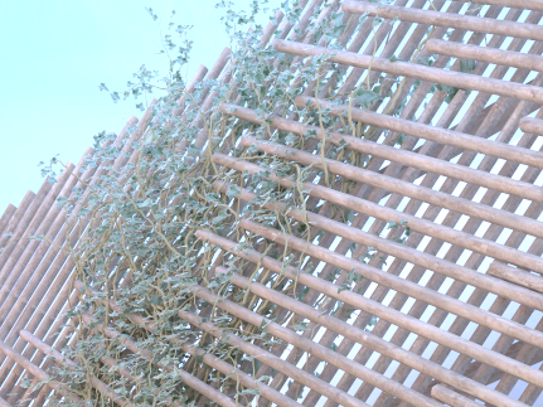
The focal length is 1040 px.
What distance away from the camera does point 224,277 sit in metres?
3.19

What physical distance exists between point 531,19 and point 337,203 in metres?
0.67

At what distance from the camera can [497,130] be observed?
3.13 meters

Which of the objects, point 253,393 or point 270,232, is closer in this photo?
point 253,393

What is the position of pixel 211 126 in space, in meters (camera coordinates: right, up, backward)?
(-0.18, 0.21, -3.64)

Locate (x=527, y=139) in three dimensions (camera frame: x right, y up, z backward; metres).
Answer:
(0.63, 0.16, -2.87)

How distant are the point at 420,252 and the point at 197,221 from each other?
1005 millimetres

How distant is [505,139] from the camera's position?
293cm

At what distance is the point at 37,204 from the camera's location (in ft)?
14.7

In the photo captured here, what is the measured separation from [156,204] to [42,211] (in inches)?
30.3

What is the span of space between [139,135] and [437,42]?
54.3 inches

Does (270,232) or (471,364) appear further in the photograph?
(270,232)

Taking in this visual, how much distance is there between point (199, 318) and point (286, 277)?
12.1 inches

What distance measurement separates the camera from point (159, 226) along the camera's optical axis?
356cm

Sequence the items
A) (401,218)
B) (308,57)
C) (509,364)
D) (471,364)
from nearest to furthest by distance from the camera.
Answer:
(509,364) < (471,364) < (401,218) < (308,57)

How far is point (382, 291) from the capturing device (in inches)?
114

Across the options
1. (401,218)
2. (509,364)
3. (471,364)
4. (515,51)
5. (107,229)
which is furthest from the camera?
(107,229)

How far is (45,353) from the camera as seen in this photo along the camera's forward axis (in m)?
3.71

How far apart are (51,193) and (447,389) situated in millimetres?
2363

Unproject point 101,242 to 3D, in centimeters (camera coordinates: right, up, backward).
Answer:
(-57, -13, -387)

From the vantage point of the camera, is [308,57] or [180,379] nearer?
[180,379]

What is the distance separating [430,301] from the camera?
2.65 m

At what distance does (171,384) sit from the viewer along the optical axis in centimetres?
319
